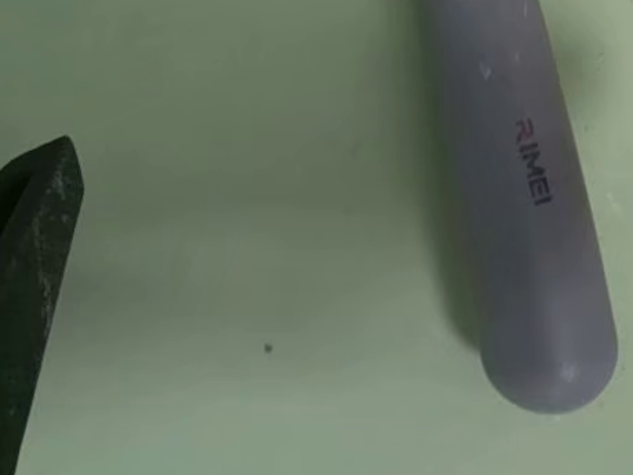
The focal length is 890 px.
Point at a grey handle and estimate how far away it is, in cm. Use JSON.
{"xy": [501, 102], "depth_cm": 14.0}
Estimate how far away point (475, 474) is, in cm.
17.1
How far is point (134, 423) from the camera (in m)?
0.163
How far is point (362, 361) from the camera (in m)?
0.165
